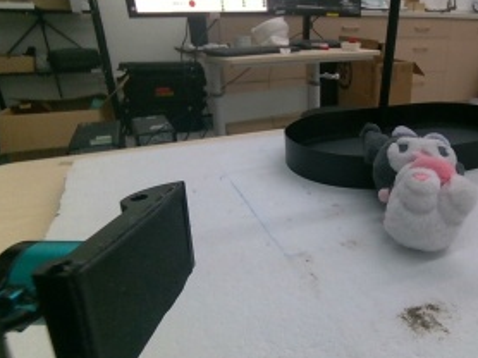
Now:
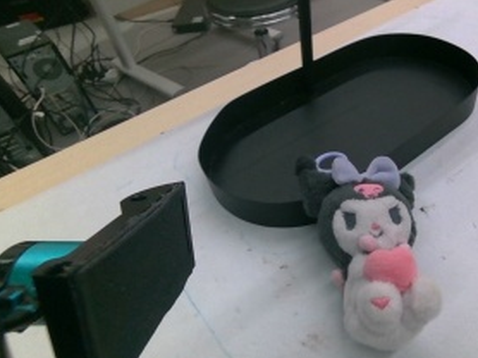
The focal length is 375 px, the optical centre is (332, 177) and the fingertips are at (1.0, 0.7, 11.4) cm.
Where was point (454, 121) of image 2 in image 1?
out of view
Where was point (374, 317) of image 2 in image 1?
[414, 186]
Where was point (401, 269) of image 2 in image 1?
[442, 166]
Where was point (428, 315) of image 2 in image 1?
[464, 201]
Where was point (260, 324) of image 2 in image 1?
[306, 228]
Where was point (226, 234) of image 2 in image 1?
[291, 184]
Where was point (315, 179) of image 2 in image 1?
[377, 137]
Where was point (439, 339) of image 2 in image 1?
[473, 262]
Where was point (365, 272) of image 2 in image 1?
[409, 167]
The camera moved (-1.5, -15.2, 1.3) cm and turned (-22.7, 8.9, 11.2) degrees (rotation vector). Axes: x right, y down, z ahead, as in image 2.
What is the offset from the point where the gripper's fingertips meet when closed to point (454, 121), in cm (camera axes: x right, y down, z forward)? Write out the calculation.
Match in image 1: out of view, so can't triangulate
Depth by eye ≈ 34.4 cm
Right of the camera = (x − centre x) × depth ÷ focal length = (454 − 332) × 34.4 ÷ 375 = 11.2 cm
Down from the camera = (y − centre y) × depth ÷ focal length = (121 − 177) × 34.4 ÷ 375 = -5.1 cm
Offset = (right, down, depth) − fingertips = (11.2, -5.1, 34.4) − (1.0, 0.7, 11.4) = (10.2, -5.8, 23.0) cm
Between the fingers? no
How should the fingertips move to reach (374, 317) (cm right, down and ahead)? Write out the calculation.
Match in image 1: (414, 186)
Lens distortion: small
With the camera's turn undone = (414, 186) rotated by (22.7, -8.9, -11.2) degrees = (343, 21)
Disparity in y = 21 − 317 = -296 px
Pixels from centre = 21 − 177 = -156 px
Depth = (focal length × move down − pixels from centre × move ahead) ÷ disparity = (375 × (-15.2) − (-156) × 1.3) ÷ (-296) = (-5700 − (-202.8)) ÷ (-296) = -5497.2 ÷ (-296) = 18.6 cm
Right of the camera = (x − centre x) × depth ÷ focal length = (374 − 332) × 18.6 ÷ 375 = 2.1 cm
Down from the camera = (y − centre y) × depth ÷ focal length = (317 − 177) × 18.6 ÷ 375 = 6.9 cm
Offset = (right, down, depth) − fingertips = (2.1, 6.9, 18.6) − (1.0, 0.7, 11.4) = (1.1, 6.2, 7.2) cm
Between the fingers? no
